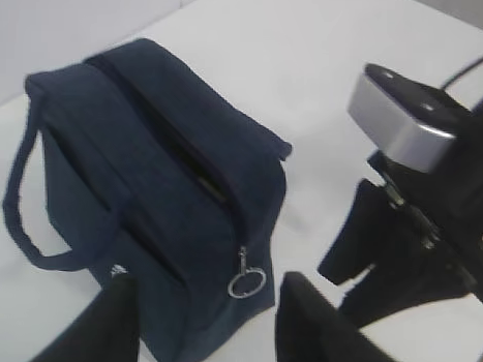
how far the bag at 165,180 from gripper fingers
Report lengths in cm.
20.3
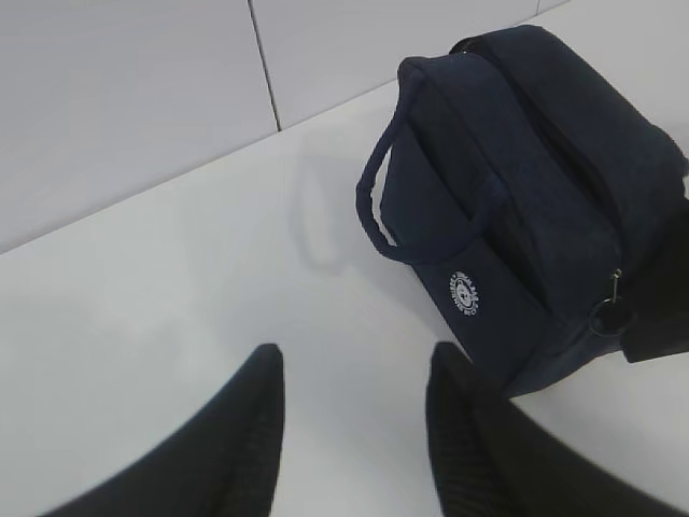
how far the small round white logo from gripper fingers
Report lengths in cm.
26.7
